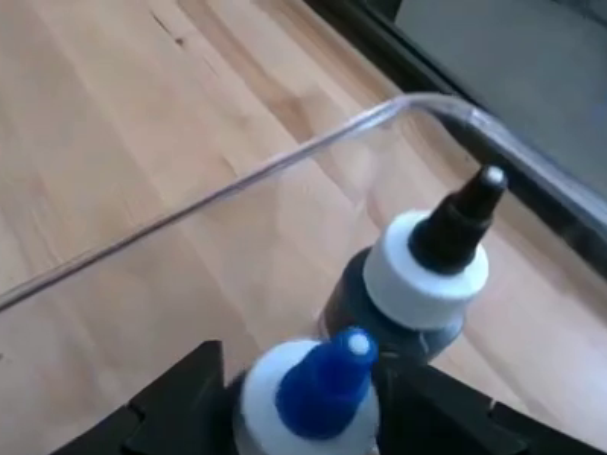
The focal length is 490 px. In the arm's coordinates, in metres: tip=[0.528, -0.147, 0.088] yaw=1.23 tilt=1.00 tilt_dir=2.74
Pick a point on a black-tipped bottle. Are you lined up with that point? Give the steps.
Black-tipped bottle: at (429, 274)
Going straight down, the gripper lands at: (300, 359)
Offset right in the picture ≈ 0.029 m
Offset up in the picture ≈ 0.018 m
Picture right, in the arm's axes = (cos(yaw), sin(yaw)) = (cos(1.23), sin(1.23)) = (0.334, 0.942)
Picture up, in the arm's axes = (-sin(yaw), cos(yaw)) = (-0.942, 0.334)
Move = offset right × picture right + offset up × picture up = 0.029 × (0.334, 0.942) + 0.018 × (-0.942, 0.334) = (-0.007, 0.033) m
New position = tip + move = (0.528, -0.147) + (-0.007, 0.033) = (0.521, -0.114) m
Distance to move = √((-0.007)² + 0.033²) = 0.034 m
Lined up (within 0.02 m)? 0.034 ≥ 0.02, so no
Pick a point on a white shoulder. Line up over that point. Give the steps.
White shoulder: at (276, 446)
Going straight down, the gripper lands at: (300, 359)
Offset right in the picture ≈ -0.007 m
Offset up in the picture ≈ -0.022 m
Picture right, in the arm's axes = (cos(yaw), sin(yaw)) = (cos(1.23), sin(1.23)) = (0.334, 0.942)
Picture up, in the arm's axes = (-sin(yaw), cos(yaw)) = (-0.942, 0.334)
Move = offset right × picture right + offset up × picture up = -0.007 × (0.334, 0.942) + (-0.022) × (-0.942, 0.334) = (0.018, -0.014) m
New position = tip + move = (0.528, -0.147) + (0.018, -0.014) = (0.546, -0.161) m
Distance to move = √(0.018² + (-0.014)²) = 0.023 m
Lined up before moving (within 0.02 m)? 0.023 ≥ 0.02, so no
